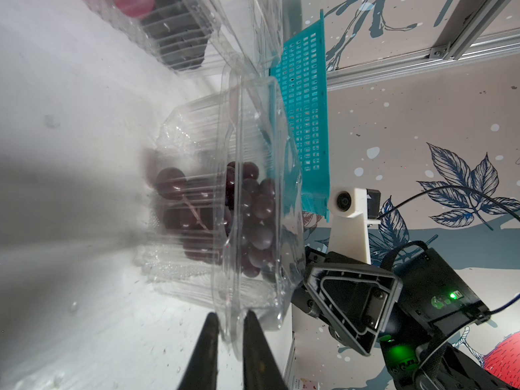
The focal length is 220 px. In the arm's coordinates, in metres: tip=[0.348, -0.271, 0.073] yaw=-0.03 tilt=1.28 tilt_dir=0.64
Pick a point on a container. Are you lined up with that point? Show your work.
Container: pixel (156, 27)
Where the gripper would land if it went straight down: (127, 306)
Gap right in the picture ≈ -0.015 m, ignoring height (the point only appears right of the landing spot because of the viewpoint)
Gap up in the picture ≈ 0.133 m
Picture right, in the arm's axes = (cos(yaw), sin(yaw)) = (cos(-0.03), sin(-0.03)) = (1.000, -0.030)
Picture up, in the arm's axes = (-sin(yaw), cos(yaw)) = (0.030, 1.000)
Move = gap right * picture right + gap up * picture up = -0.015 * (1.000, -0.030) + 0.133 * (0.030, 1.000) = (-0.011, 0.133) m
Goal = tip + move = (0.348, -0.271) + (-0.011, 0.133) = (0.337, -0.138) m
Length of the move = sqrt((-0.011)^2 + 0.133^2) = 0.133 m
Lined up (within 0.02 m)? 0.133 >= 0.02, so no
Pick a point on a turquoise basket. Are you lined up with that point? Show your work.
Turquoise basket: pixel (298, 72)
Where the gripper would land if it went straight down: (127, 306)
Gap right in the picture ≈ 0.301 m
Gap up in the picture ≈ 0.312 m
Picture right, in the arm's axes = (cos(yaw), sin(yaw)) = (cos(-0.03), sin(-0.03)) = (1.000, -0.030)
Picture up, in the arm's axes = (-sin(yaw), cos(yaw)) = (0.030, 1.000)
Move = gap right * picture right + gap up * picture up = 0.301 * (1.000, -0.030) + 0.312 * (0.030, 1.000) = (0.310, 0.303) m
Goal = tip + move = (0.348, -0.271) + (0.310, 0.303) = (0.658, 0.032) m
Length of the move = sqrt(0.310^2 + 0.303^2) = 0.433 m
Lined up (within 0.02 m)? 0.433 >= 0.02, so no
